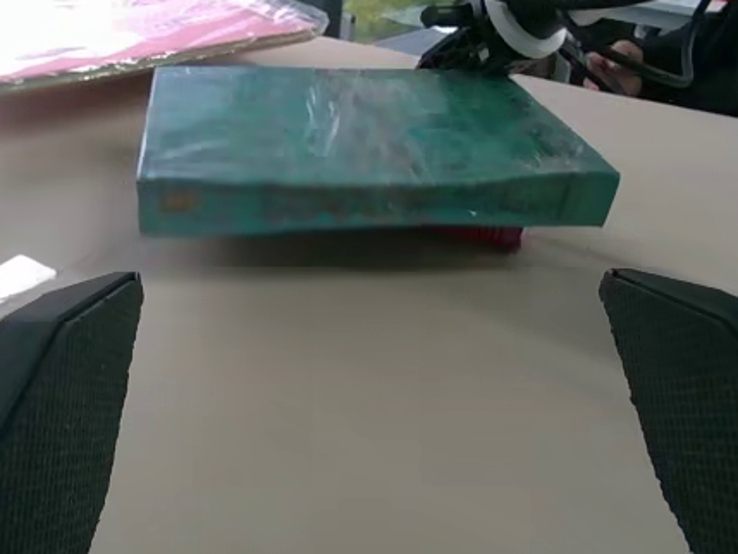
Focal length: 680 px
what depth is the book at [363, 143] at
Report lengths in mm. 340 millimeters
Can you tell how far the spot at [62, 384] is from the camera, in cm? 7.1 centimeters
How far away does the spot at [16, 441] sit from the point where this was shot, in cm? 6.1 centimeters
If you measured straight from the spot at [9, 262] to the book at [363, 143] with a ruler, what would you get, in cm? 18.2 centimeters
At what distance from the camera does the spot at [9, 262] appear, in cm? 31.1 centimeters
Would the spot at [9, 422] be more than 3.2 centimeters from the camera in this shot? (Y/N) Y
